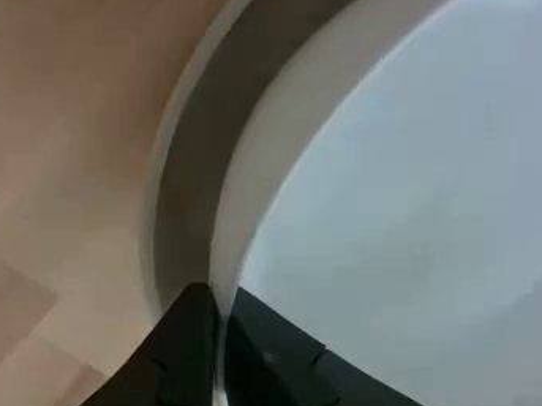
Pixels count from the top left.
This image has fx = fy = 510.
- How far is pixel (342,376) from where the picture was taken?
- 7.0 cm
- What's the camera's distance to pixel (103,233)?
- 17.5 cm
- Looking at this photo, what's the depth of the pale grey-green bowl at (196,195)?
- 17.9 cm
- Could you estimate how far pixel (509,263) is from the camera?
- 16.4 cm
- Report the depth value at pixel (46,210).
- 16.4 cm
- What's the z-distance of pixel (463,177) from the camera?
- 14.9 cm
